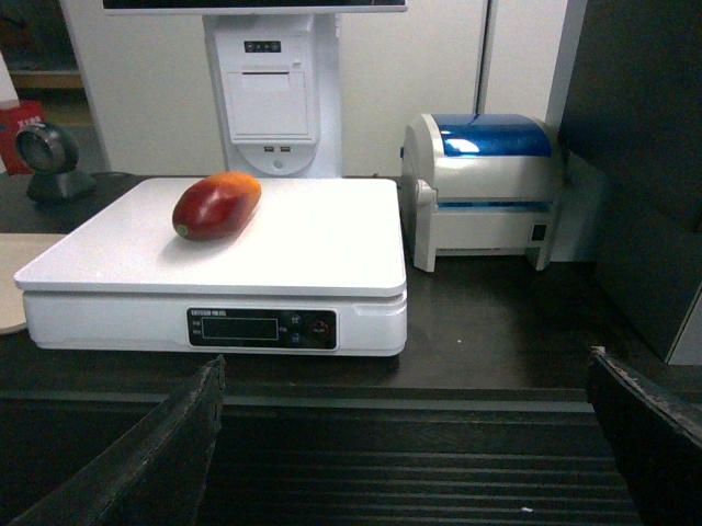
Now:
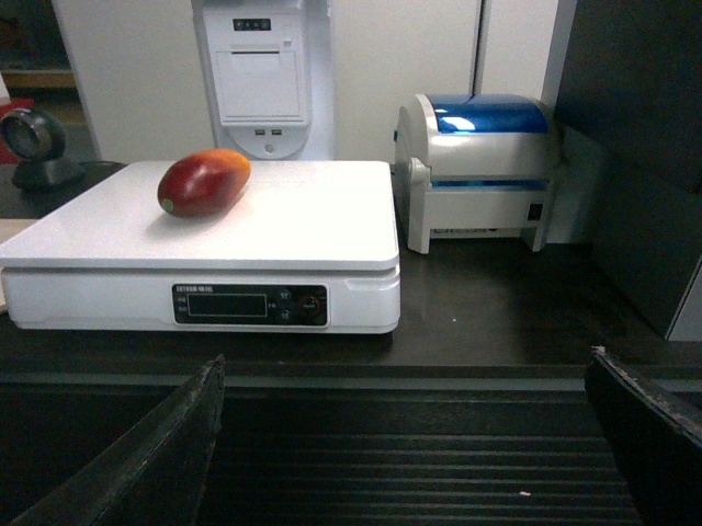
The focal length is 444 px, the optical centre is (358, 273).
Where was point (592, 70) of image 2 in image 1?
[595, 99]
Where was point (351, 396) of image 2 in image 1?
[359, 416]
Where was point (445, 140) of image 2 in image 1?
[451, 163]
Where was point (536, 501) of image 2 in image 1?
[538, 516]
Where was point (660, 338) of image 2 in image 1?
[661, 361]
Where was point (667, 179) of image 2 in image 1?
[666, 214]
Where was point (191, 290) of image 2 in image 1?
[205, 314]
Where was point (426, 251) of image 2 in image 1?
[431, 270]
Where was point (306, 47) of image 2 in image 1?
[315, 68]
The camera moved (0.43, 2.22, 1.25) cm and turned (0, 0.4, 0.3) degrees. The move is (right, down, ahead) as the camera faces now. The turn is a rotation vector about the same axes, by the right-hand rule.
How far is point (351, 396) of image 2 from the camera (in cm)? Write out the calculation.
In image 1: (359, 416)
Lens distortion: small
Corrected for the turn = (359, 416) rotated by (0, -0.4, -0.3) degrees = (357, 416)
Disparity in y = 416 - 396 = 20 px
Pixels from centre = 416 - 273 = 143 px
Depth = (focal length · move down - pixels from centre · move ahead) / disparity = (444 · 2.22 - 143 · 1.25) / 20 = (985.68 - 178.75) / 20 = 806.93 / 20 = 40.3 cm
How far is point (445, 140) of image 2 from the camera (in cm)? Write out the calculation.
In image 1: (451, 163)
Lens distortion: small
Corrected for the turn = (451, 163) rotated by (0, -0.4, -0.3) degrees = (447, 163)
Disparity in y = 163 - 140 = 23 px
Pixels from centre = 163 - 273 = -110 px
Depth = (focal length · move down - pixels from centre · move ahead) / disparity = (444 · 2.22 - (-110) · 1.25) / 23 = (985.68 - (-137.5)) / 23 = 1123.18 / 23 = 48.8 cm
